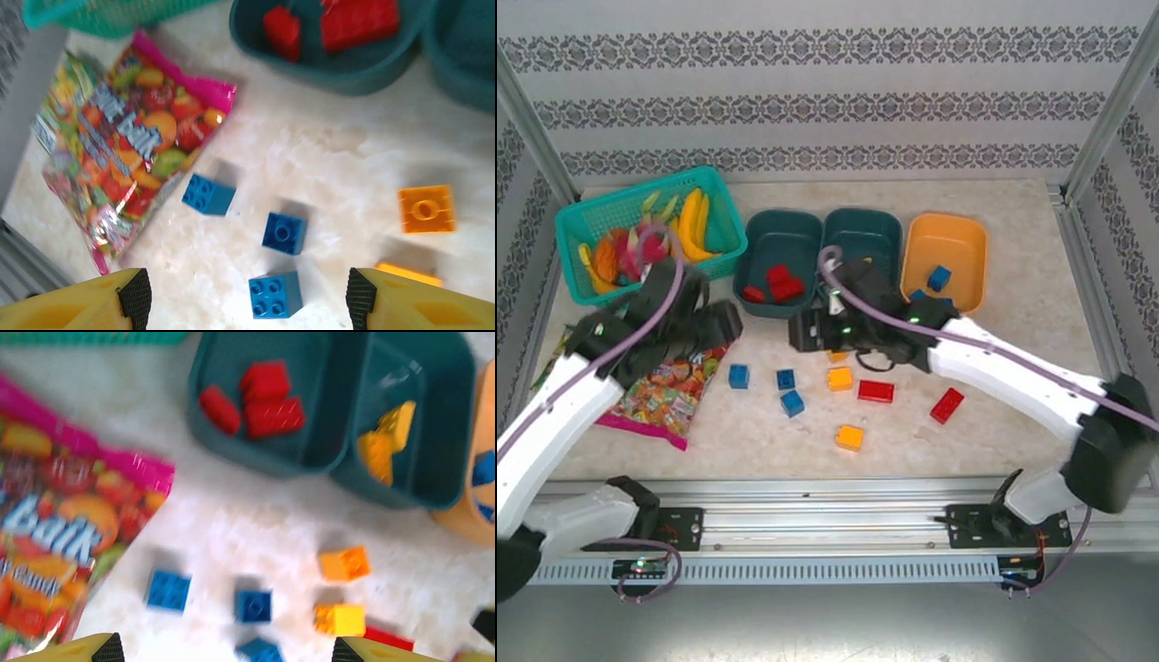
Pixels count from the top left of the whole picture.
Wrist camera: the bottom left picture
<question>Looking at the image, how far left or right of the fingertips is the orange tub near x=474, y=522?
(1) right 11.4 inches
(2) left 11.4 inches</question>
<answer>1</answer>
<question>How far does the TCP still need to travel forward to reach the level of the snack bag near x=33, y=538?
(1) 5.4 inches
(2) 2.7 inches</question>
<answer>1</answer>
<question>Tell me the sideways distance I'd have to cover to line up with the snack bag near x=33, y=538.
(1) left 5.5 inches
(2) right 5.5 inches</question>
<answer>1</answer>
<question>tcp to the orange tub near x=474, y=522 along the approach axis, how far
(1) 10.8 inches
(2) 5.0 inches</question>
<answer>1</answer>
